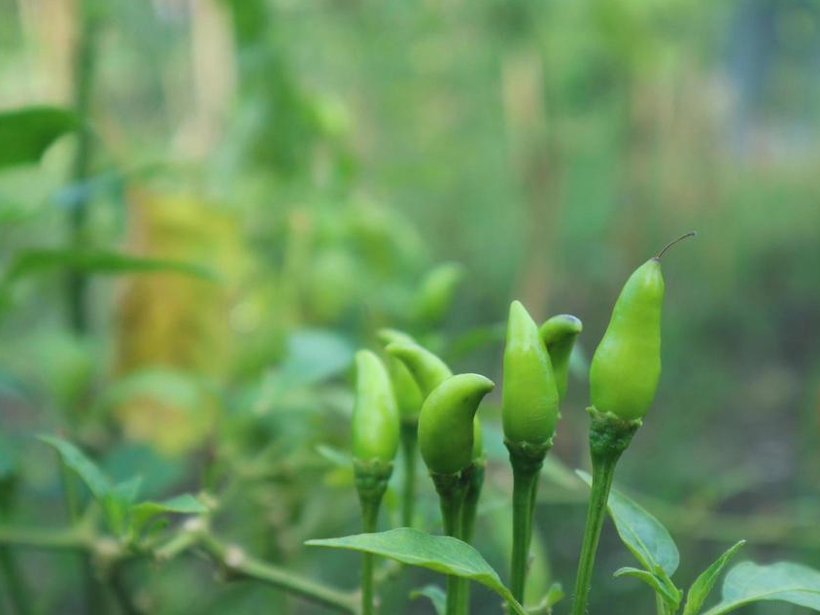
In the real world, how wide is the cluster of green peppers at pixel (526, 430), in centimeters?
3.8
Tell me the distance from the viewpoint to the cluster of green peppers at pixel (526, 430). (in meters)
0.217
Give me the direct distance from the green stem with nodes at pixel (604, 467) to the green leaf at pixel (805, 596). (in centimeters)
3.4
